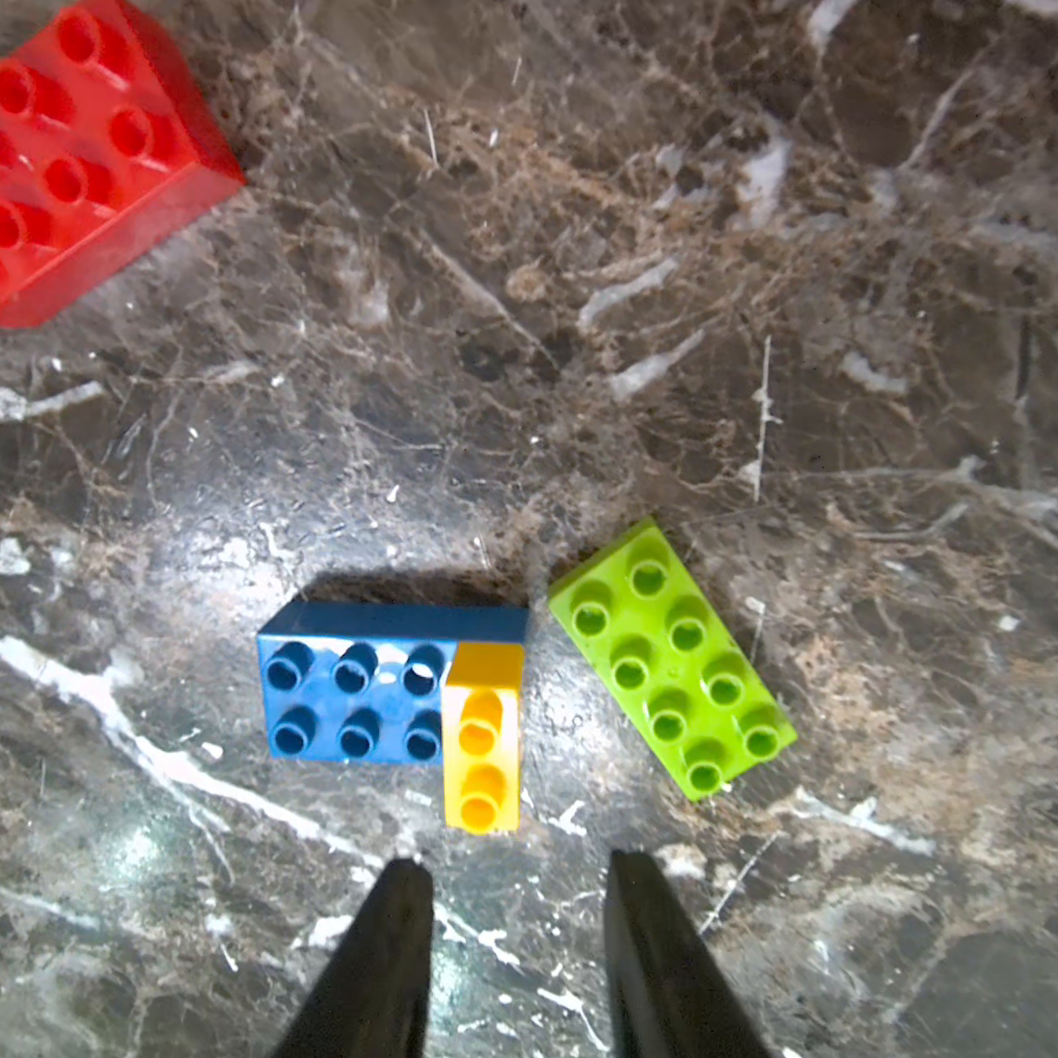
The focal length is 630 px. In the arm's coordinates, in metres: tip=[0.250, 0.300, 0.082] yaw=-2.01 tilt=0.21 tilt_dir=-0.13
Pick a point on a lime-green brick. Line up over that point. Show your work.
Lime-green brick: at (630, 607)
Spot straight below the gripper: (542, 662)
Gap right in the image ≈ 0.021 m
Gap up in the image ≈ 0.020 m
Image right, in the arm's axes = (cos(yaw), sin(yaw)) = (cos(-2.01), sin(-2.01)) = (-0.425, -0.905)
Image up, in the arm's axes = (-sin(yaw), cos(yaw)) = (0.905, -0.425)
Move = gap right × image right + gap up × image up = 0.021 × (-0.425, -0.905) + 0.020 × (0.905, -0.425) = (0.009, -0.028) m
New position = tip + move = (0.250, 0.300) + (0.009, -0.028) = (0.259, 0.272) m
Length of the move = √(0.009² + (-0.028)²) = 0.029 m
Lined up before the move (within 0.02 m)? 0.029 ≥ 0.02, so no
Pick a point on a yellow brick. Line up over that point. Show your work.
Yellow brick: at (481, 691)
Spot straight below the gripper: (542, 662)
Gap right in the image ≈ -0.011 m
Gap up in the image ≈ 0.012 m (measured in the arm's xy plane; from this camera angle, the point appears below the landing spot)
Image right, in the arm's axes = (cos(yaw), sin(yaw)) = (cos(-2.01), sin(-2.01)) = (-0.425, -0.905)
Image up, in the arm's axes = (-sin(yaw), cos(yaw)) = (0.905, -0.425)
Move = gap right × image right + gap up × image up = -0.011 × (-0.425, -0.905) + 0.012 × (0.905, -0.425) = (0.016, 0.005) m
New position = tip + move = (0.250, 0.300) + (0.016, 0.005) = (0.266, 0.305) m
Length of the move = √(0.016² + 0.005²) = 0.017 m
Lined up before the move (within 0.02 m)? 0.017 < 0.02, so yes
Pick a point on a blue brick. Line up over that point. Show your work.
Blue brick: at (351, 660)
Spot straight below the gripper: (542, 662)
Gap right in the image ≈ -0.044 m
Gap up in the image ≈ 0.010 m
Image right, in the arm's axes = (cos(yaw), sin(yaw)) = (cos(-2.01), sin(-2.01)) = (-0.425, -0.905)
Image up, in the arm's axes = (-sin(yaw), cos(yaw)) = (0.905, -0.425)
Move = gap right × image right + gap up × image up = -0.044 × (-0.425, -0.905) + 0.010 × (0.905, -0.425) = (0.028, 0.036) m
New position = tip + move = (0.250, 0.300) + (0.028, 0.036) = (0.278, 0.336) m
Length of the move = √(0.028² + 0.036²) = 0.046 m
Lined up before the move (within 0.02 m)? 0.046 ≥ 0.02, so no
